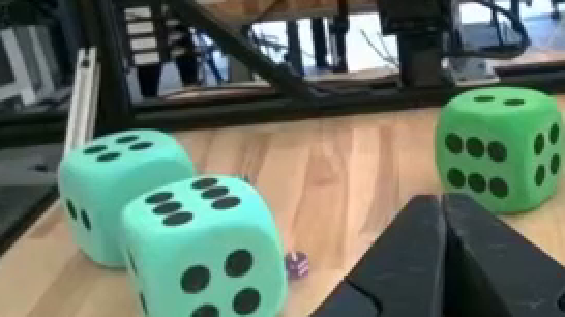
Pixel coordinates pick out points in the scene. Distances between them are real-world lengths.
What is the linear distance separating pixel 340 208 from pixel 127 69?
0.375m

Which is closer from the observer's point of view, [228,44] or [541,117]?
[541,117]

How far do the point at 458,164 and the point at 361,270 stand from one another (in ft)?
1.486

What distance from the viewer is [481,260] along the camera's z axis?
78 millimetres

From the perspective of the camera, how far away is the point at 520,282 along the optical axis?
0.235 feet

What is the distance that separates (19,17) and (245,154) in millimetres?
463

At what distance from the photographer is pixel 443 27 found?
0.734m

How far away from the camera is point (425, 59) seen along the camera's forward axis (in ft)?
2.458

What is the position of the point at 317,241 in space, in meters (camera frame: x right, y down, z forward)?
(0.028, 0.061, 0.511)

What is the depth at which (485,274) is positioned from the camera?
0.075 metres

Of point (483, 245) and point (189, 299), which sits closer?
point (483, 245)

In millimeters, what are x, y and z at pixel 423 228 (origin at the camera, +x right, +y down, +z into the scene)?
(19, 9, 89)

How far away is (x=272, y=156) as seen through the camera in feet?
2.275

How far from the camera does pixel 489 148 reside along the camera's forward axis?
0.487 metres

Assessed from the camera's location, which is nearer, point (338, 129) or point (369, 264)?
point (369, 264)

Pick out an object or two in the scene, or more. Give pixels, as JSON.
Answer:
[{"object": "table", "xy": [350, 276]}]

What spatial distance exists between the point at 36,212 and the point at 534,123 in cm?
44.4

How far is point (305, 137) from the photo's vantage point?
72.6cm
